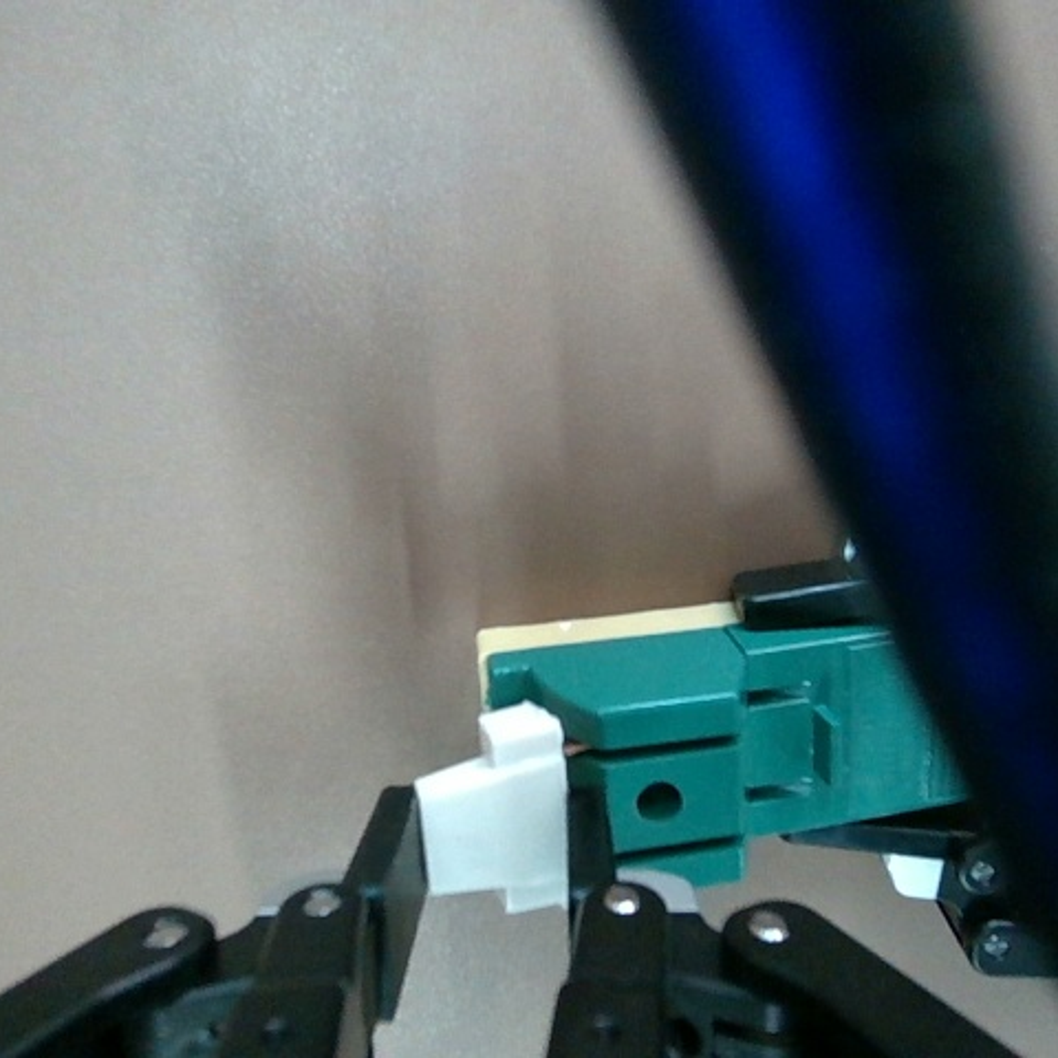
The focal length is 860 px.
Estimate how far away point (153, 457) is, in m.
0.178
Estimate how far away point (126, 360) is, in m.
0.173
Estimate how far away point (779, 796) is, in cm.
17.9
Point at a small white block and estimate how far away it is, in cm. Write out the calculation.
Pixel: (490, 810)
Edge pixels: (490, 713), (490, 889)
Apparent size = 889 - 713 = 176 px
Real size ≈ 3.2 cm
Depth = focal length * real size / apparent size = 860 * 3.2 / 176 = 15.6 cm
